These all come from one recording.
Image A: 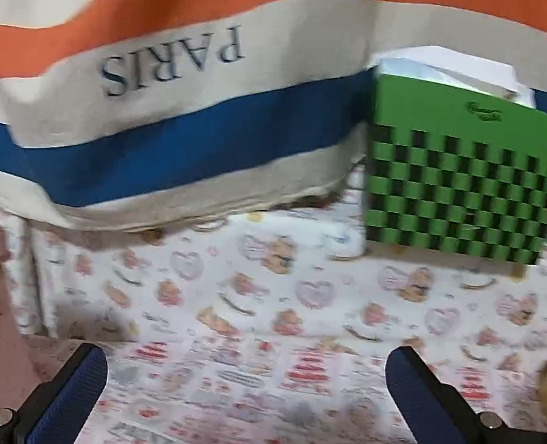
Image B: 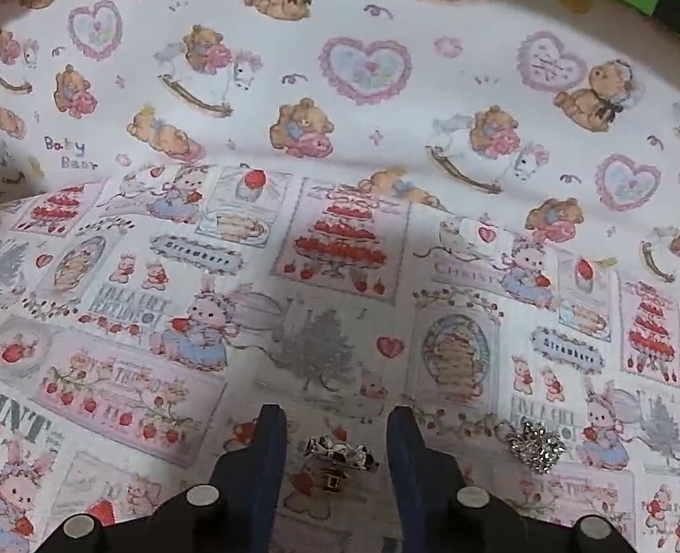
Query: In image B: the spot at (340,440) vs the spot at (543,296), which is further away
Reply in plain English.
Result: The spot at (543,296) is farther.
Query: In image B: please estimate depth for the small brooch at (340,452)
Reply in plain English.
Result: Depth: 12.6 cm.
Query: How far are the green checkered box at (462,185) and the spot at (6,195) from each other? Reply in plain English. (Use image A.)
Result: The distance is about 50.8 cm.
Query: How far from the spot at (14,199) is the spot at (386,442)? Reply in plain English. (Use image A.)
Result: Around 48.4 cm, point to point.
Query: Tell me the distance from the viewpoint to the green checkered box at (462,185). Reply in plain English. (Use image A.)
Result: Roughly 23.1 cm.
